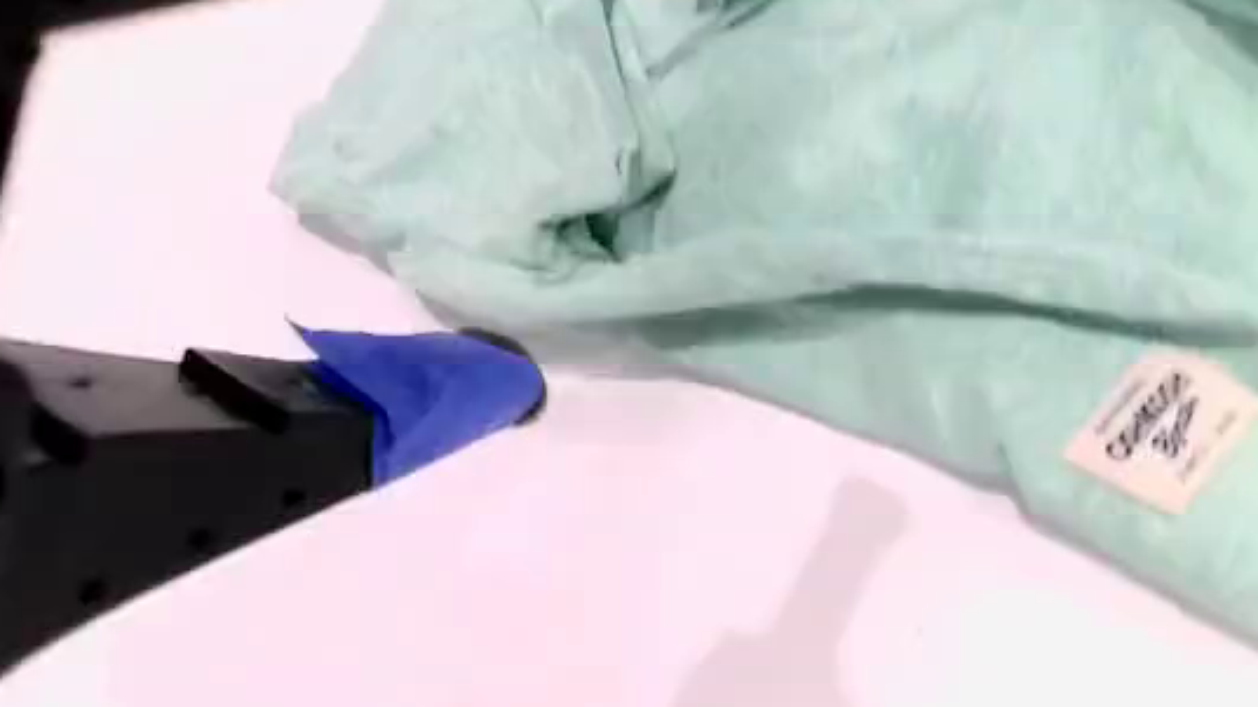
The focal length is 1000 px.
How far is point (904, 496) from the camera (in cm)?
19.1
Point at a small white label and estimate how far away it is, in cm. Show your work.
Position in the image: (1177, 414)
Edges: (1120, 487), (1215, 368)
Apparent size = √((1215 − 1120)² + (487 − 368)²) = 152 px
Real size ≈ 2.5 cm
Distance from the camera = focal length × real size ÷ apparent size = 1000 × 2.5 ÷ 152 = 16.4 cm
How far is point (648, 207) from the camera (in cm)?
22.8
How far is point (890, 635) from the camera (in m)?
0.193
